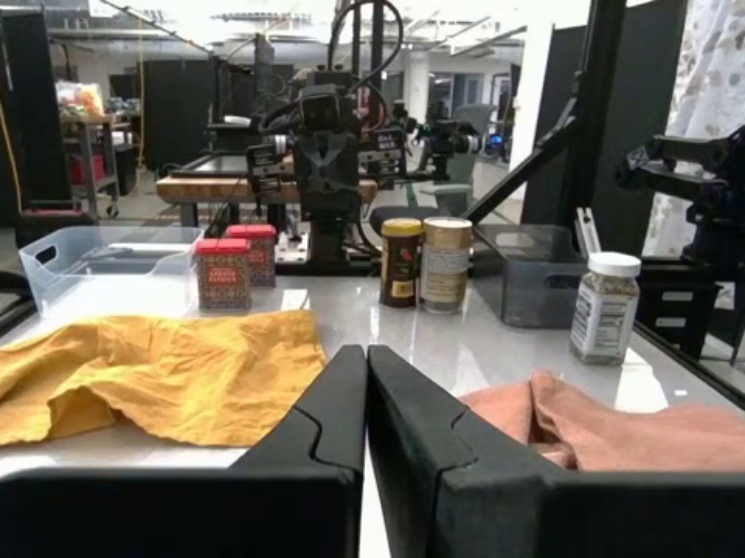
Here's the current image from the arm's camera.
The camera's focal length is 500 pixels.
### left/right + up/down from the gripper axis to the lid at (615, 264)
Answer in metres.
Right 0.263 meters, down 0.088 meters.

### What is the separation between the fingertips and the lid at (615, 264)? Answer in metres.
Approximately 0.448 meters.

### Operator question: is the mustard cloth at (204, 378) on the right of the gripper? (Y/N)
N.

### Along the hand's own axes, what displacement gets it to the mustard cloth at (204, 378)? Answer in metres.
Left 0.119 meters, down 0.181 meters, forward 0.302 meters.

